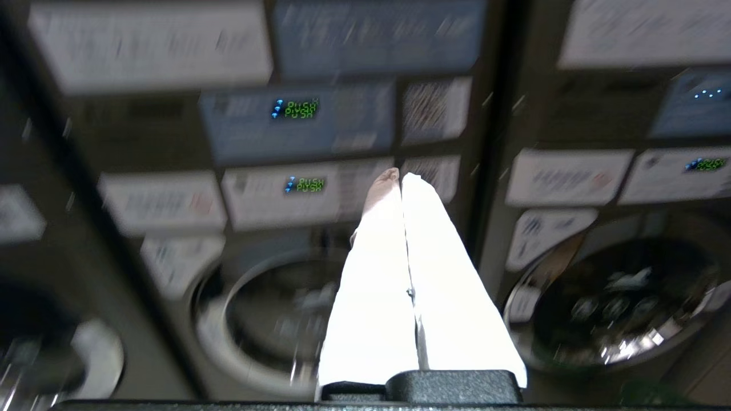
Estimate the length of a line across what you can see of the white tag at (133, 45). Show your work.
Real size ≈ 28.5 cm
Endpoints: (40, 49), (268, 41)
Apparent size = sqrt((268 - 40)^2 + (49 - 41)^2) = 228 px
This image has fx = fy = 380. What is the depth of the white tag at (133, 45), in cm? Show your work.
Distance = focal length * real size / apparent size = 380 * 28.5 / 228 = 47.5 cm
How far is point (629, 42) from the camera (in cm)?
52.4
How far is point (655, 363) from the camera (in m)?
1.041
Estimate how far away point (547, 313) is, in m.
0.881
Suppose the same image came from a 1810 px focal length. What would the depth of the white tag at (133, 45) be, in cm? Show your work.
Distance = focal length * real size / apparent size = 1810 * 28.5 / 228 = 226.2 cm
